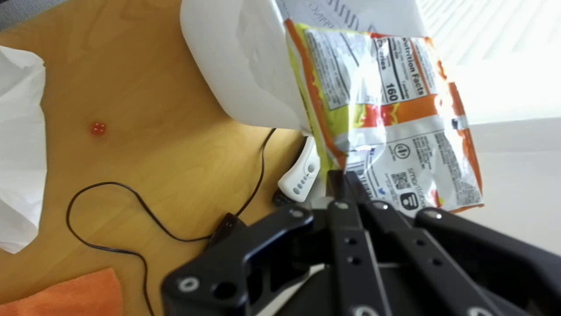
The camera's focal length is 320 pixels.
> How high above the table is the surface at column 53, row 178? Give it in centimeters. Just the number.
0
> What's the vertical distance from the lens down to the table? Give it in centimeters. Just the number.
53
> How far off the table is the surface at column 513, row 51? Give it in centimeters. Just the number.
32
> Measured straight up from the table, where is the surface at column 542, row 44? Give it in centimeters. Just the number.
35
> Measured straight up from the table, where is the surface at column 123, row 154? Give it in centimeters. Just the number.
0
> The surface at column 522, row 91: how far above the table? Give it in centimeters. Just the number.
35
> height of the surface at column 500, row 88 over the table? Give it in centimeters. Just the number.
32
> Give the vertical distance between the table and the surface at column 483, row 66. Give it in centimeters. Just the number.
28
